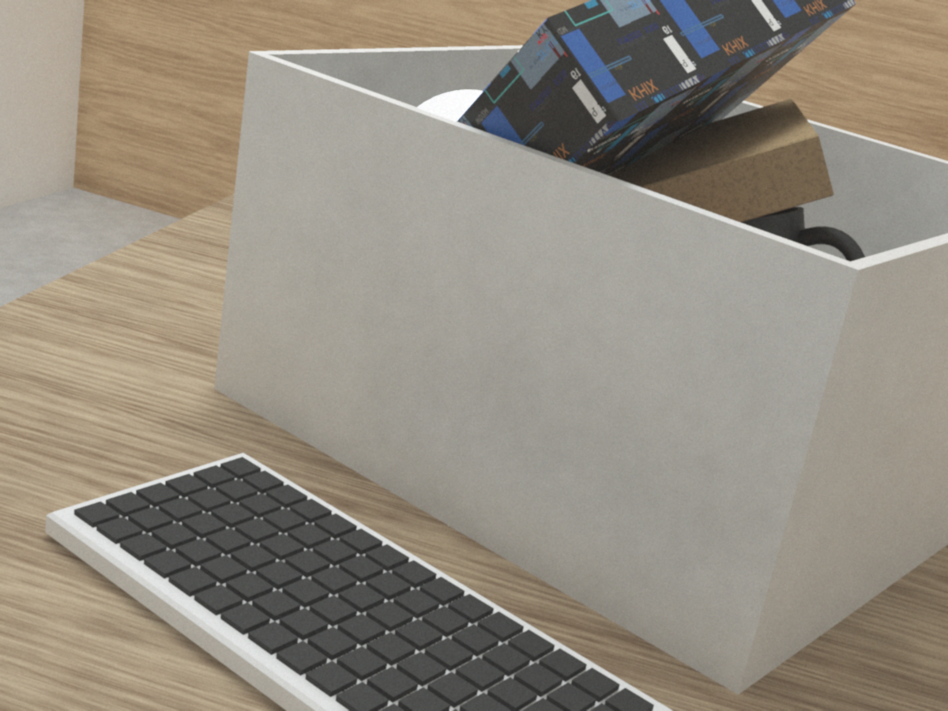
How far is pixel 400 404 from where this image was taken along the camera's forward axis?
0.784m

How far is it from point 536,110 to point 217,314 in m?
0.403

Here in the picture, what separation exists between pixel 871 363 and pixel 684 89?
166mm

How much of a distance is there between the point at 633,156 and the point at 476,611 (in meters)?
0.285

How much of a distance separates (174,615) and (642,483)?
0.769ft

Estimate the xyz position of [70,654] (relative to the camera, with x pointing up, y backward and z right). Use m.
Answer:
(-0.133, -0.611, -0.179)

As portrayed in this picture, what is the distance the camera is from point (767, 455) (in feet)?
2.078

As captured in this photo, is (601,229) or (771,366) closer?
(771,366)

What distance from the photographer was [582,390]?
0.697 meters

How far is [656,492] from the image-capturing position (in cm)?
67.8

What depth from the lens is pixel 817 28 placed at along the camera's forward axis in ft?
2.580

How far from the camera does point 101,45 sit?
13.170ft

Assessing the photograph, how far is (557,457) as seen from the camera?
2.348 feet

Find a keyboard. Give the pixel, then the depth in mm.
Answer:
(321, 601), 653 mm

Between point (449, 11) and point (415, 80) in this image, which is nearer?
point (415, 80)

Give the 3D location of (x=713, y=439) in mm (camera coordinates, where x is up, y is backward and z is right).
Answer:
(-40, -651, 114)

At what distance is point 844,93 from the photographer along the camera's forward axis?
3.279 meters

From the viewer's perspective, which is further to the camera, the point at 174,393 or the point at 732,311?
the point at 174,393
